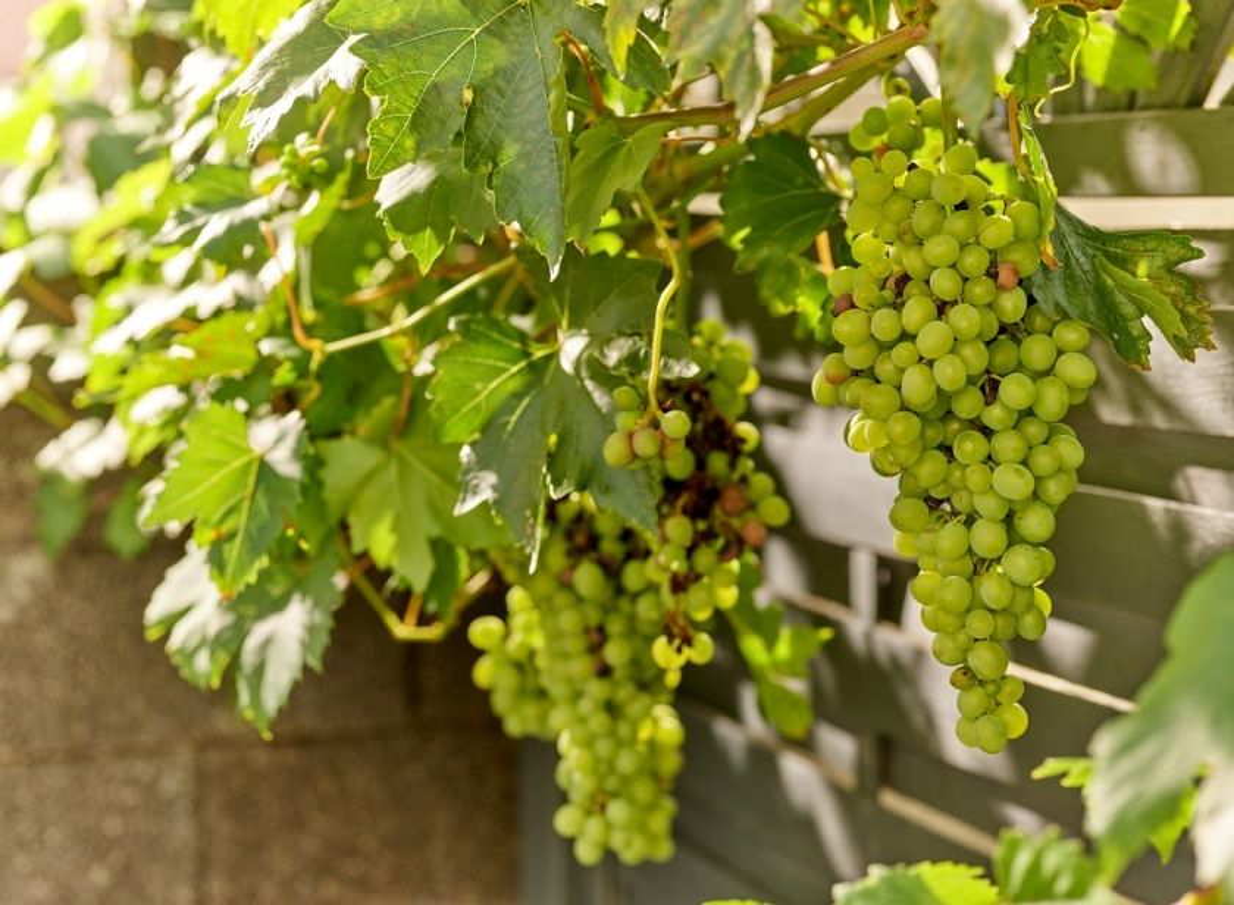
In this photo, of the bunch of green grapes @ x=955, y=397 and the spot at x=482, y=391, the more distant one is the spot at x=482, y=391.
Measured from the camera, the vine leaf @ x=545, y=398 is 85.0 centimeters away.
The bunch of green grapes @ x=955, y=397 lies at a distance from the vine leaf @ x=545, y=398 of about 19.8 centimeters.
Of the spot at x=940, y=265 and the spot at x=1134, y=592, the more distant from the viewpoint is the spot at x=1134, y=592.
